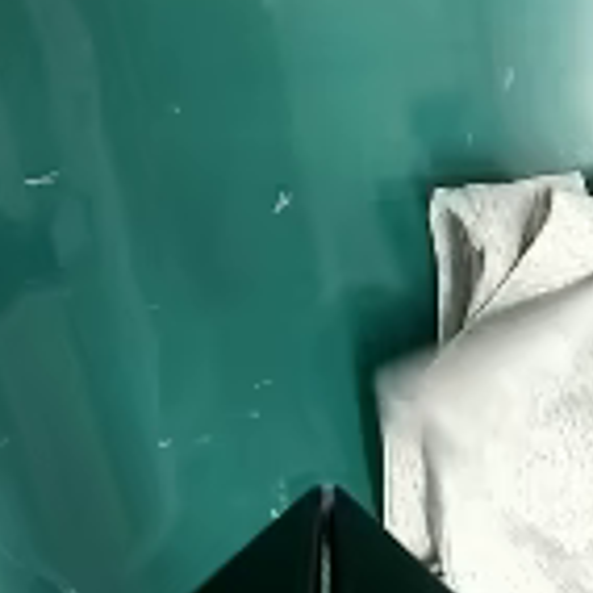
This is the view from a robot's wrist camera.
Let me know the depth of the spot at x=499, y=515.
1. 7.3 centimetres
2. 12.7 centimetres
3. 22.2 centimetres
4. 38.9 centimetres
4.
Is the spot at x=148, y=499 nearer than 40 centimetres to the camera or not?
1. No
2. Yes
2.
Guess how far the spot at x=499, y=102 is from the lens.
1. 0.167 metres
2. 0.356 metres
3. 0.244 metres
2.
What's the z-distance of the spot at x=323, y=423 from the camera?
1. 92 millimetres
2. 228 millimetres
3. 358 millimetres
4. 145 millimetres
3.
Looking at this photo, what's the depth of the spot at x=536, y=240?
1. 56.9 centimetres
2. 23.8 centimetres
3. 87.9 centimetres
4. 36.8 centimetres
4.
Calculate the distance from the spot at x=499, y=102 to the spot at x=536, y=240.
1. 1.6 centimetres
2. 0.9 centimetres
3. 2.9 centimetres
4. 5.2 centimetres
4.
